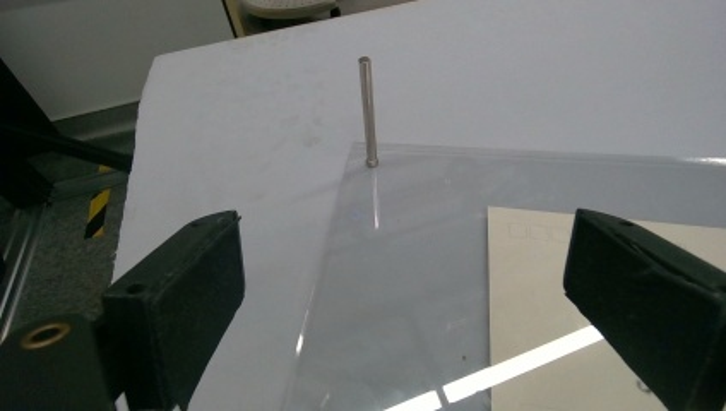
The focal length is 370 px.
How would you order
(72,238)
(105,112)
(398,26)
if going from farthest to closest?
(105,112) → (72,238) → (398,26)

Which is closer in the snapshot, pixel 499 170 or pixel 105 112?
pixel 499 170

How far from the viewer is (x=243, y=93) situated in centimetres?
29.7

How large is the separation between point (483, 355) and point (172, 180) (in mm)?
207

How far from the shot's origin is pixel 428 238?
0.633ft

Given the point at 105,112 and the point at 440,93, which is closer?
the point at 440,93

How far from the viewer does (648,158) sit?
0.716 ft

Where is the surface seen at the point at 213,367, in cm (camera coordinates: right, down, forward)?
(-6.4, 6.9, 15.8)

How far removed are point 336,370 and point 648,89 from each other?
28.2 centimetres

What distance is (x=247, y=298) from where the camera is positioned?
17.8 cm

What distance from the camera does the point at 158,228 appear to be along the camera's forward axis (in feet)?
0.696

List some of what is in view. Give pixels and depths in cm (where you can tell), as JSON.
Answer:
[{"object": "sheet", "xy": [403, 257], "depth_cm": 18.7}, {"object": "pin", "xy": [368, 110]}]

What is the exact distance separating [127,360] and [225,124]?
23.6cm

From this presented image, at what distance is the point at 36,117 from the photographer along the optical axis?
1009 mm

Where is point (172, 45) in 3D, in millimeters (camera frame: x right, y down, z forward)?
(-626, -525, 1207)

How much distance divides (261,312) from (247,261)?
0.032m

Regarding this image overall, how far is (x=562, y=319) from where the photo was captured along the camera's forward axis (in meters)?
0.160

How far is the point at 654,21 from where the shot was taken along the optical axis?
322mm
